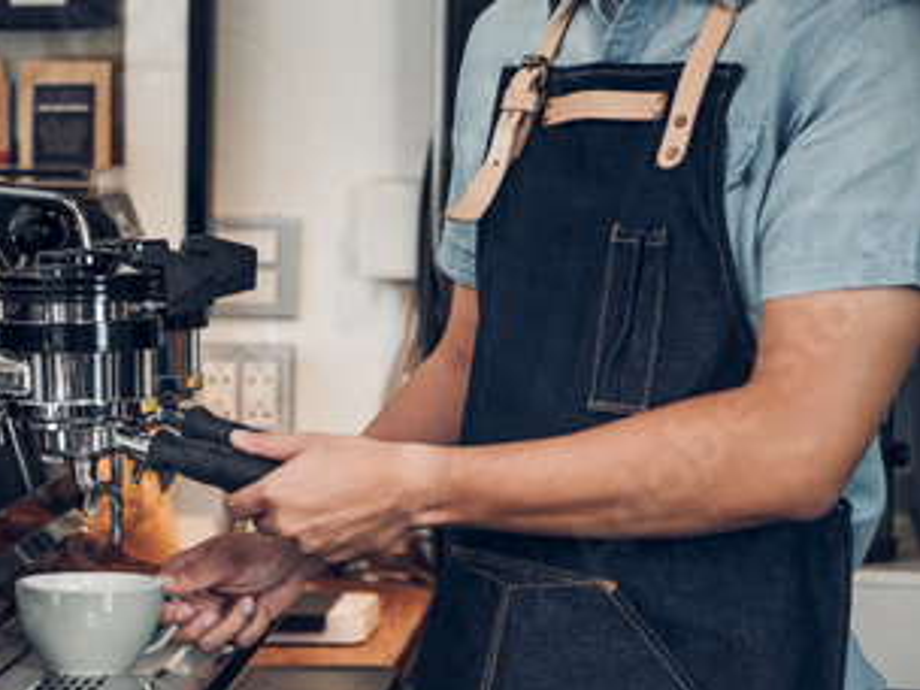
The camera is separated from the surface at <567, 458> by 220 centimeters.
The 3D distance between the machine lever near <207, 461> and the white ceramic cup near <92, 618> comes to 14 centimeters.
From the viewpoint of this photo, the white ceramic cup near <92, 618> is 221 centimeters away.
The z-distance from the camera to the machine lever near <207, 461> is 218 centimeters.
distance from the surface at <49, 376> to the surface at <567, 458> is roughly 39 centimeters
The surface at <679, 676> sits 228 centimeters from the camera.
